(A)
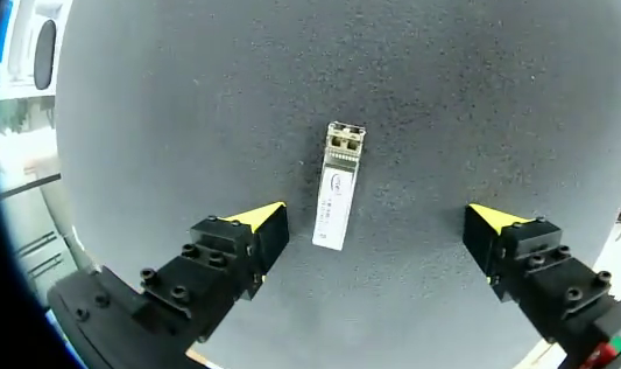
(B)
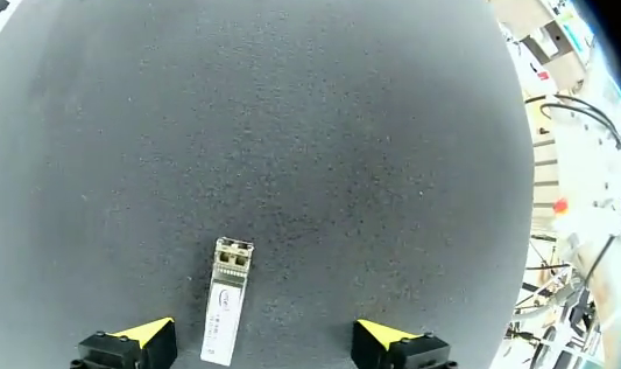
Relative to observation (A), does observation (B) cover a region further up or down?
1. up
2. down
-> 1.
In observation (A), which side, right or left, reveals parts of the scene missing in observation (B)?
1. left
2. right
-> 1.
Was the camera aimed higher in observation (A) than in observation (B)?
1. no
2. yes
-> 1.
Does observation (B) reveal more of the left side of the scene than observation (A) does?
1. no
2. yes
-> 1.
